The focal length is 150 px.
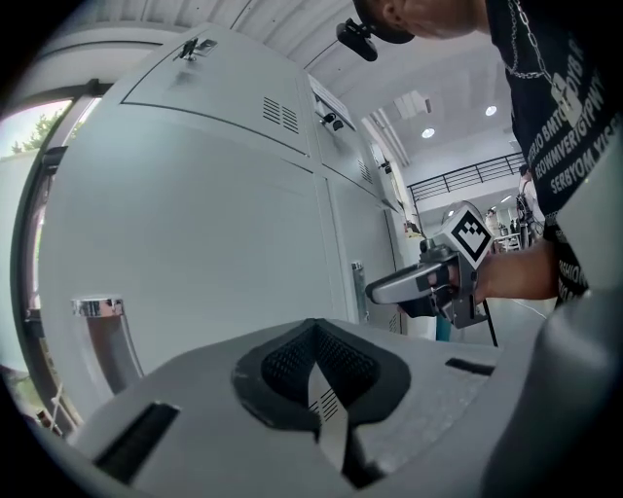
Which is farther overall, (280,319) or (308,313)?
(308,313)

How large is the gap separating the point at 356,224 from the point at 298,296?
7.42 inches

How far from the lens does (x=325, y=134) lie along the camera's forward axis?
27.2 cm

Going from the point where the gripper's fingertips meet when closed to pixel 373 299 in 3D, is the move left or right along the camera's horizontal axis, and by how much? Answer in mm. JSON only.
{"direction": "right", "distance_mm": 81}

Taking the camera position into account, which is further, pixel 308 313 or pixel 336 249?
pixel 336 249

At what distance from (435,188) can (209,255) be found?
7.351 meters

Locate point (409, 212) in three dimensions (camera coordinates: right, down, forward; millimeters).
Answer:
(3487, -1290, 4686)

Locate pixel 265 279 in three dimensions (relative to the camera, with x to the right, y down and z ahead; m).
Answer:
(-0.045, 0.030, 0.133)

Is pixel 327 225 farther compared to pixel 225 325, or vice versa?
pixel 327 225

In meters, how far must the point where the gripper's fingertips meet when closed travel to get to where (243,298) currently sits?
0.068

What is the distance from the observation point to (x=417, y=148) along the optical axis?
4.864 meters

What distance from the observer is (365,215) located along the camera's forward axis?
0.319 m

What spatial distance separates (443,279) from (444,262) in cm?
2.4

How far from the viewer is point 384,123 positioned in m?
3.522

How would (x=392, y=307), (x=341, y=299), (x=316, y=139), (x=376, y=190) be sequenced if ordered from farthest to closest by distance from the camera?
1. (x=376, y=190)
2. (x=392, y=307)
3. (x=316, y=139)
4. (x=341, y=299)

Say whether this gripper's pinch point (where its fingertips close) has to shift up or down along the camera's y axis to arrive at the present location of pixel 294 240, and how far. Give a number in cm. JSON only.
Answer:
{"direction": "up", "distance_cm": 6.2}

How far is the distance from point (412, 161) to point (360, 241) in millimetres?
7651

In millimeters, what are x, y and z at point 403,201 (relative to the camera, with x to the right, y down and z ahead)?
(3359, -1721, 4818)

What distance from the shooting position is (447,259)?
158mm

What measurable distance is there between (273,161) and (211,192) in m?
0.088

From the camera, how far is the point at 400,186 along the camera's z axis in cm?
490.9

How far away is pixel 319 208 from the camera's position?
0.208 metres

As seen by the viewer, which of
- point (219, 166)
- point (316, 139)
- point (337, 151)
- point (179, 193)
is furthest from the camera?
point (337, 151)

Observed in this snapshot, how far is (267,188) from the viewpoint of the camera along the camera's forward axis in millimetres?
151

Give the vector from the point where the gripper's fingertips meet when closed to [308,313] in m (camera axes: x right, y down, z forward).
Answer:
(-0.013, 0.022, 0.050)

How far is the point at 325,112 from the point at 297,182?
0.301 meters

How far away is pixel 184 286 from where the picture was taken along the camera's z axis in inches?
3.32
